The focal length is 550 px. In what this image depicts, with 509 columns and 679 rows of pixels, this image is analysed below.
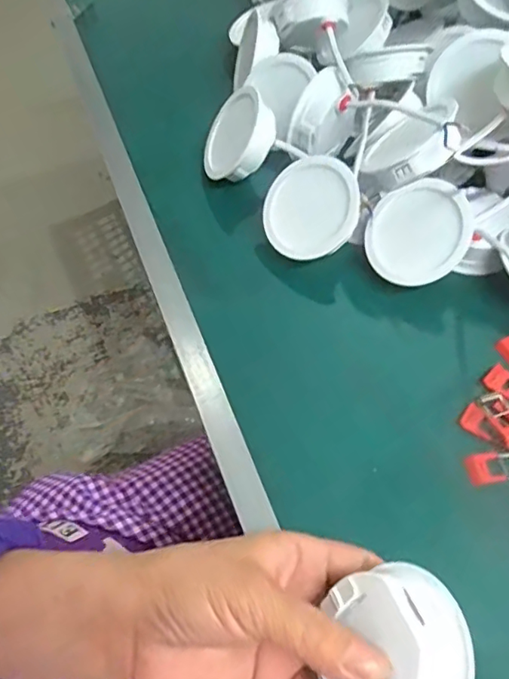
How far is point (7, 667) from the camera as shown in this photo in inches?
9.25

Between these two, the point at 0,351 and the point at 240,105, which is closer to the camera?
the point at 240,105

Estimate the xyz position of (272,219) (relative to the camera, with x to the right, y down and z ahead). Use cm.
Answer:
(1.3, -8.7, 40.7)

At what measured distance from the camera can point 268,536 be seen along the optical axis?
0.829 ft

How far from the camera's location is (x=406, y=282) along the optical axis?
37.8 cm

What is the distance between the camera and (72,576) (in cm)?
23.9

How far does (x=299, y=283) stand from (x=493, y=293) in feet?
0.46

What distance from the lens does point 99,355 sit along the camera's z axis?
130.1 cm

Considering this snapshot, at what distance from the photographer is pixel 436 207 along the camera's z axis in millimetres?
373

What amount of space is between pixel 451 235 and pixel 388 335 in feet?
0.25

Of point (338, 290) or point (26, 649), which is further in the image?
point (338, 290)

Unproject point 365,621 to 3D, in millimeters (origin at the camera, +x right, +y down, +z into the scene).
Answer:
(46, 117, 220)

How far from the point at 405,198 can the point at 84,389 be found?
101.2cm

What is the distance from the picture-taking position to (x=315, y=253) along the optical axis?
390 millimetres

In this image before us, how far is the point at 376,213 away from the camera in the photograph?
394mm

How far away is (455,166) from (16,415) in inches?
42.43

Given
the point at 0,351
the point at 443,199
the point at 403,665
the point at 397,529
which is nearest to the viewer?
the point at 403,665

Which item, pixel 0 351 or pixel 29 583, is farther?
pixel 0 351

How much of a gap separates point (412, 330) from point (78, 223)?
1.28 metres

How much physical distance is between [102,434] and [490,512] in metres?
0.94

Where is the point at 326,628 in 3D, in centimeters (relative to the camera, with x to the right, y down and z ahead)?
(2.8, 11.2, 20.5)

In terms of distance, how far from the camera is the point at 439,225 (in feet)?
1.21

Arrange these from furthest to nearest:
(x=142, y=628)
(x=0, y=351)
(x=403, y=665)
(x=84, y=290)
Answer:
1. (x=84, y=290)
2. (x=0, y=351)
3. (x=142, y=628)
4. (x=403, y=665)
